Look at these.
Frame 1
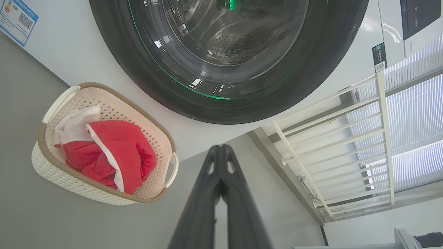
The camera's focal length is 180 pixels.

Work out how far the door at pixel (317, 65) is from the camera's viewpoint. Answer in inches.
13.8 inches
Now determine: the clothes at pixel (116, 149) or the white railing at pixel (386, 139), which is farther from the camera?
the white railing
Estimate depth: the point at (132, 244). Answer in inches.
17.7 inches
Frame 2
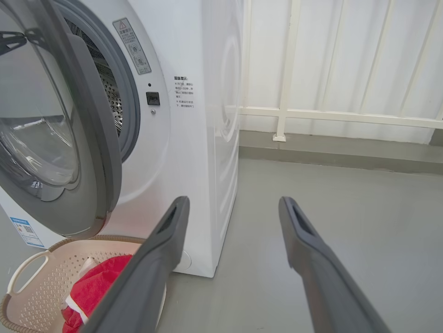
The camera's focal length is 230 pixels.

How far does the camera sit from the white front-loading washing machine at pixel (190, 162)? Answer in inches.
15.5 inches
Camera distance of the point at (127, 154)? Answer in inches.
17.1 inches
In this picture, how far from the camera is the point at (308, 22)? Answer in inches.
37.8 inches
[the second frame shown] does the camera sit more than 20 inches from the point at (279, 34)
yes
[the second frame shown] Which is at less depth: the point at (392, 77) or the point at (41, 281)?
the point at (41, 281)
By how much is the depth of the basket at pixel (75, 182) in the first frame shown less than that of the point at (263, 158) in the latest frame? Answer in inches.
31.3 inches
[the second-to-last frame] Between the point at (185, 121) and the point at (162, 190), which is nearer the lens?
the point at (162, 190)
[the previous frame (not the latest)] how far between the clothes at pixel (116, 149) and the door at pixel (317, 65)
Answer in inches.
17.5 inches
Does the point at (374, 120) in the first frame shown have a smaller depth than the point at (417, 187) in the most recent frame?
no
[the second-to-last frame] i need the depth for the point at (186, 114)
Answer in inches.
17.4 inches
